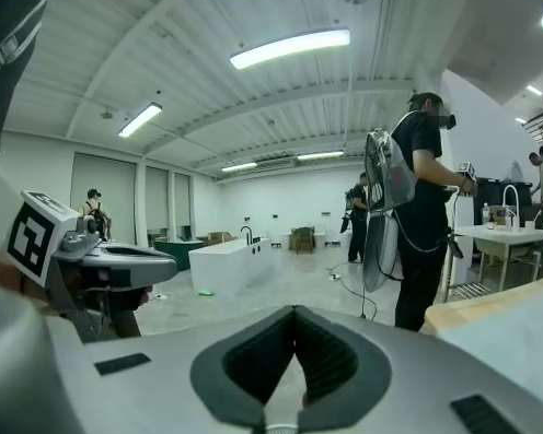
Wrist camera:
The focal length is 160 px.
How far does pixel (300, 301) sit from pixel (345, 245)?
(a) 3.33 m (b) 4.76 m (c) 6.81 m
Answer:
(a) 3.33 m
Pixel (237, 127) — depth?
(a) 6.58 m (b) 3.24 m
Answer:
(b) 3.24 m
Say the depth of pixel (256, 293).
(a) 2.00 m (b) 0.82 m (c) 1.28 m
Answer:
(a) 2.00 m
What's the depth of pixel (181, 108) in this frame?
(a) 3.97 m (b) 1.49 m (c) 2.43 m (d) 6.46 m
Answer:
(c) 2.43 m
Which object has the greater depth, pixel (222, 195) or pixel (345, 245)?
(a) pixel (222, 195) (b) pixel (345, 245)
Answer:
(a) pixel (222, 195)
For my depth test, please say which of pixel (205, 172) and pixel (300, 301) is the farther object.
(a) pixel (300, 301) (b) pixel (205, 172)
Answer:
(b) pixel (205, 172)
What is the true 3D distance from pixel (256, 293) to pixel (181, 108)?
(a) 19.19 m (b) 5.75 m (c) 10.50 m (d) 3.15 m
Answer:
(d) 3.15 m
